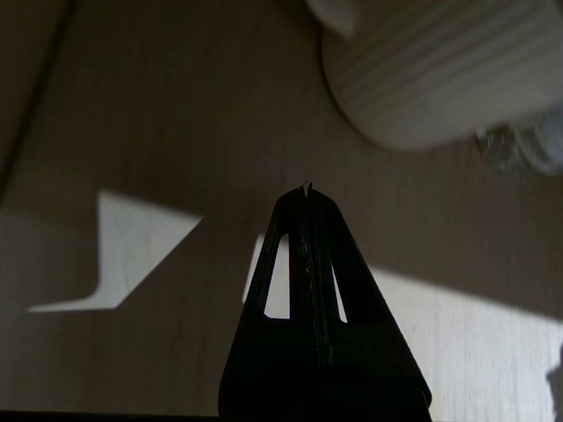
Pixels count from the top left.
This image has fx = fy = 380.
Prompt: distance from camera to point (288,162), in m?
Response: 0.182 m

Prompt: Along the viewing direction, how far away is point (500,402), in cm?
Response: 23.1 cm

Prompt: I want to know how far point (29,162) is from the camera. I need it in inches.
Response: 5.1 in

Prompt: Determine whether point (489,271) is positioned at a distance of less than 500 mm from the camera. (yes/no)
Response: yes

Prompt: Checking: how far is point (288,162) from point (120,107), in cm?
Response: 7.8 cm

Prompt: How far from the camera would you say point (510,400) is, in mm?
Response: 236 mm

